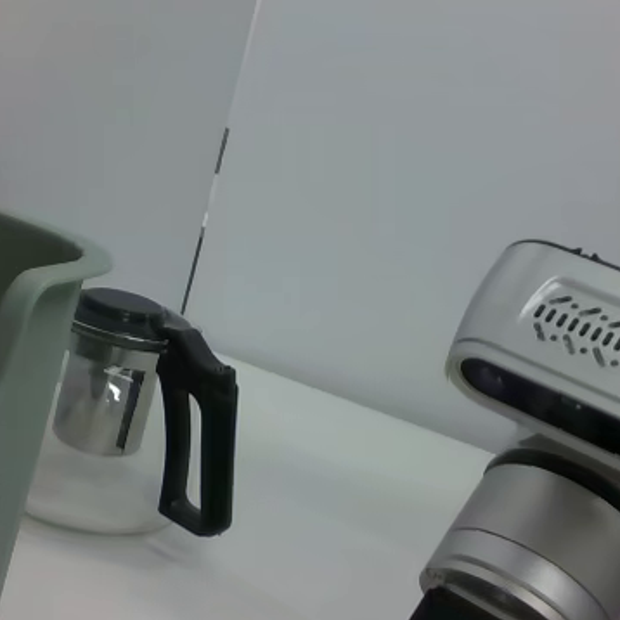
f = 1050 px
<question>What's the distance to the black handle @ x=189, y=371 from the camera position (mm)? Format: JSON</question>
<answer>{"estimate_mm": 542}</answer>
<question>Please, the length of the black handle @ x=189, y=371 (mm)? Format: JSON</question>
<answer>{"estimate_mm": 108}</answer>
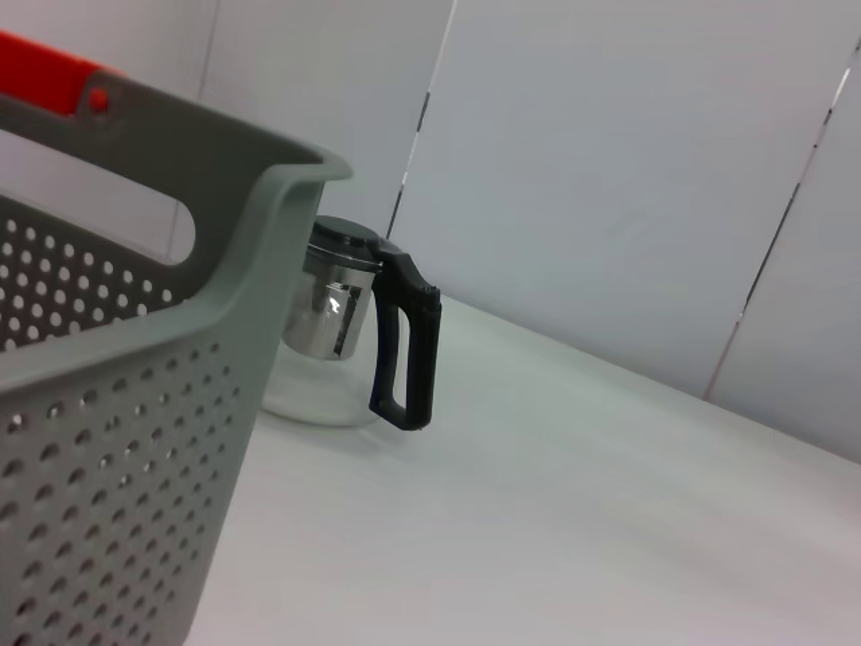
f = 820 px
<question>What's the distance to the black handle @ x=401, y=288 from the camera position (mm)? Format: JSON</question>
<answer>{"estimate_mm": 487}</answer>
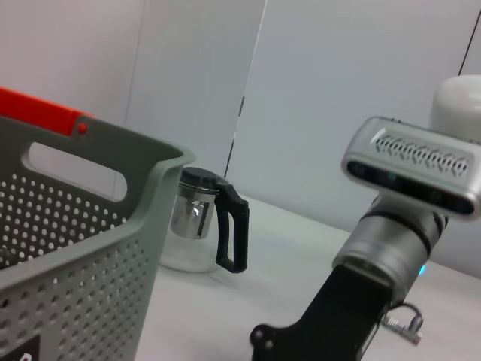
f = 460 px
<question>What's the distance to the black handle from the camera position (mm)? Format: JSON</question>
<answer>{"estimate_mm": 549}</answer>
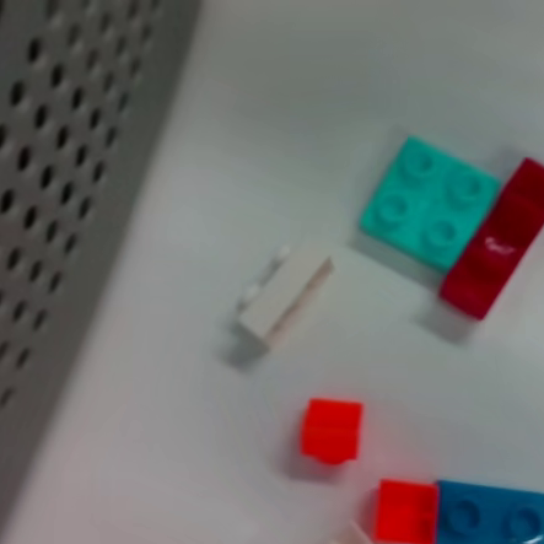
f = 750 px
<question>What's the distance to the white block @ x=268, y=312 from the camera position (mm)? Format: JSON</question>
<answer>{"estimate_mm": 209}</answer>
